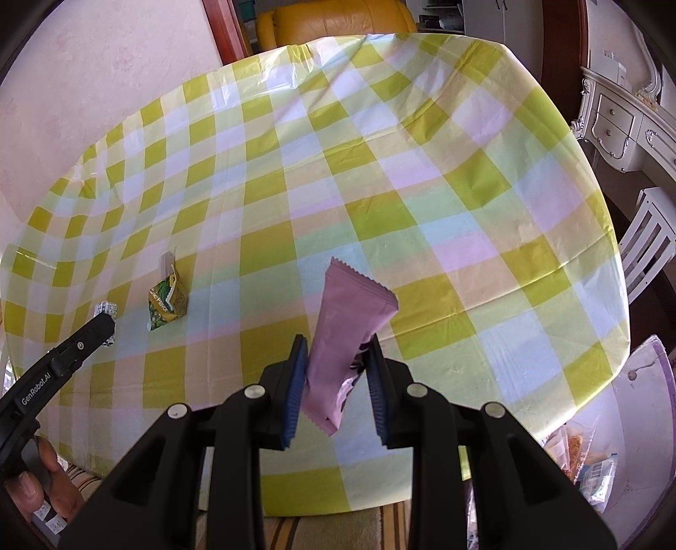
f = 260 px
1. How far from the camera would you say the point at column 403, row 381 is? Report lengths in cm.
8.1 cm
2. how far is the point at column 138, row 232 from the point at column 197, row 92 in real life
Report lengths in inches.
12.0 in
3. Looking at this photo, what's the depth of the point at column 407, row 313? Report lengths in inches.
7.1 in
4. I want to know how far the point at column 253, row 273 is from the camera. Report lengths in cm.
22.9 cm
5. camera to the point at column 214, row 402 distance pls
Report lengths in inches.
6.5 in
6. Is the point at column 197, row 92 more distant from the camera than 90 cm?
no
